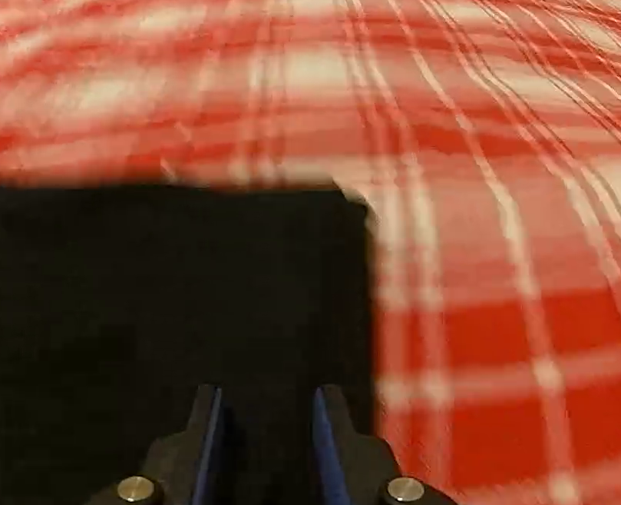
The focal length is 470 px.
(1) does the camera sit more than 10cm from the spot at <456, 104>
Solution: Yes.
(2) How far does the spot at <534, 293> lie from the point of view of this shot? Use a full sentence.
Solution: The estimated depth of the spot at <534, 293> from the camera is 16cm.
(3) Distance from camera: which is greater, the spot at <459, 373> or the spot at <348, 38>? Use a full sentence.
Solution: Comparing how far the spot at <459, 373> and the spot at <348, 38> are from the camera, the farther is the spot at <348, 38>.
(4) Along the viewing direction, how far away is the spot at <445, 134>? Use a full sentence.
Solution: Seen from the camera, the spot at <445, 134> lies at a depth of 25cm.
(5) From the camera's point of view, is the spot at <403, 81> or the spot at <61, 432> farther away? Use a full sentence.
Solution: Of the spot at <61, 432> and the spot at <403, 81>, the one sitting further away is the spot at <403, 81>.
